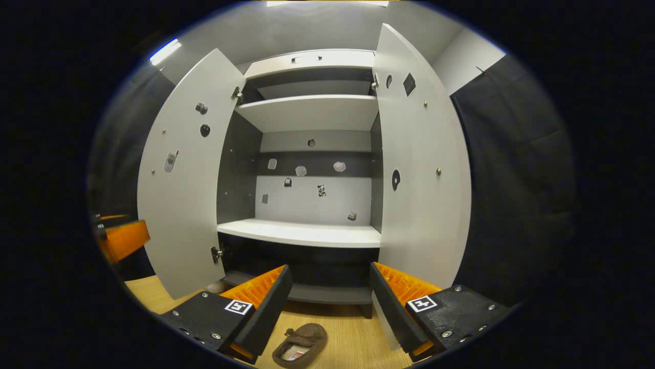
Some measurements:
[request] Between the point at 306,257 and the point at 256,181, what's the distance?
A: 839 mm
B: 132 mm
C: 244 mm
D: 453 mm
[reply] D
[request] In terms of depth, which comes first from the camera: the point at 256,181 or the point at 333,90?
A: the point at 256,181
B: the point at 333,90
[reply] B
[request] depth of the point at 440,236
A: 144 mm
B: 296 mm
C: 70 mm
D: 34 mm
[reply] A
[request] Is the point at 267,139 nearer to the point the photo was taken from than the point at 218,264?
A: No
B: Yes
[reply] A
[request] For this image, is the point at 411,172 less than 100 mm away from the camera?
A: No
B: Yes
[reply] A
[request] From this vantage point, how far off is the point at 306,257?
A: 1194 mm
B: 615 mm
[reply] B
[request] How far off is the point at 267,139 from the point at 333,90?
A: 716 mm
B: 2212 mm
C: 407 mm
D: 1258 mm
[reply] C
